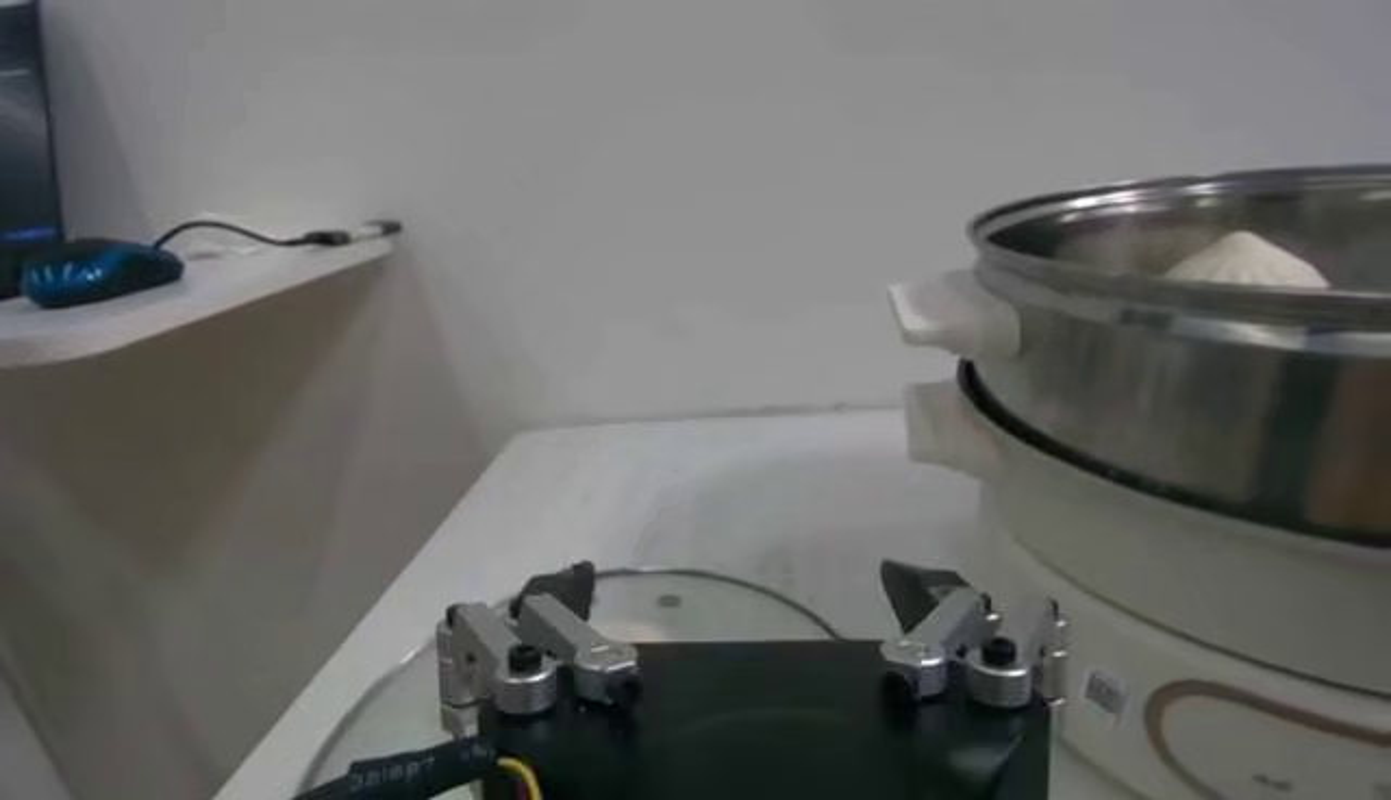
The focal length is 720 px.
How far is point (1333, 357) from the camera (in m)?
0.189
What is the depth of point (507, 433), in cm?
75.5
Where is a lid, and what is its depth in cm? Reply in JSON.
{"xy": [655, 603], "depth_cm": 43.9}
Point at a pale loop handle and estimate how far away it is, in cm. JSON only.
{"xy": [953, 318], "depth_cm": 29.0}
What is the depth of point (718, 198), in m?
0.642
